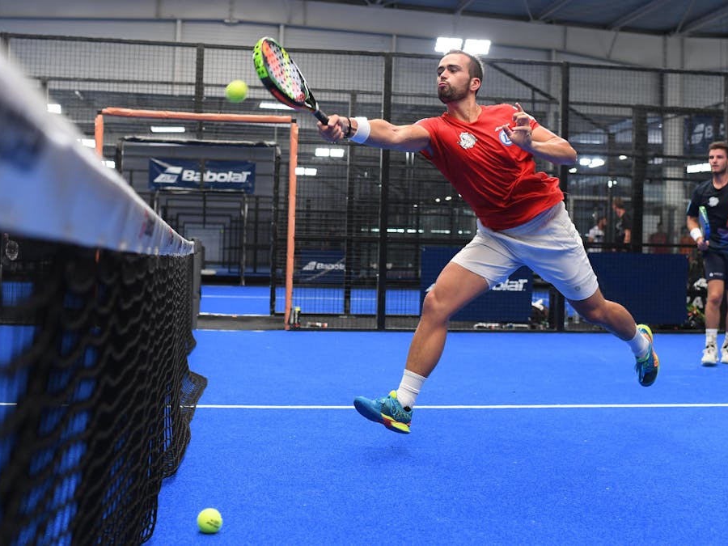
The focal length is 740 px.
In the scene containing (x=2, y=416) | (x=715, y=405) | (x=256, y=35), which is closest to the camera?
(x=2, y=416)

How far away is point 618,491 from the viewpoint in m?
2.82

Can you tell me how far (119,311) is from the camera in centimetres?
173

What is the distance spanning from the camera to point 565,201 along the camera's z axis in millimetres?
10149

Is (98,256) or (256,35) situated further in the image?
(256,35)

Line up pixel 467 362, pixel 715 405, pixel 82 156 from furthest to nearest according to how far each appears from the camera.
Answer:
pixel 467 362, pixel 715 405, pixel 82 156

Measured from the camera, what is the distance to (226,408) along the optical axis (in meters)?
4.08

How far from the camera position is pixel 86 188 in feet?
3.47

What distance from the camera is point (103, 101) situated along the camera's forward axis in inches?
587

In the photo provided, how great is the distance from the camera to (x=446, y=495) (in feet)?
8.87

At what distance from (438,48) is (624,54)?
7.15m

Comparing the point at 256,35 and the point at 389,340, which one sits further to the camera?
the point at 256,35

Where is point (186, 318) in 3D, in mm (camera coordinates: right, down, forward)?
(-1199, 306, 4929)

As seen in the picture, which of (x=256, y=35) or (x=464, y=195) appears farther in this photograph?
(x=256, y=35)

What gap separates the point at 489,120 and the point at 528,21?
1930cm

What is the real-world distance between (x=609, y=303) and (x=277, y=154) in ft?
21.6

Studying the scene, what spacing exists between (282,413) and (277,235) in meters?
5.61

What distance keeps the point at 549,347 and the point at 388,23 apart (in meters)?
15.3

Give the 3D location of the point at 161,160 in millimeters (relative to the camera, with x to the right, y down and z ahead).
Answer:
(-3816, -2116, 13728)

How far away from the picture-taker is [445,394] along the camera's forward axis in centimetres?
475

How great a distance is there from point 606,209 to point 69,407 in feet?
44.6

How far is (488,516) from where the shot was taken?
2.50 m

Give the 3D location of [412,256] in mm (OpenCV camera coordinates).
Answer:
(685, -227, 10363)
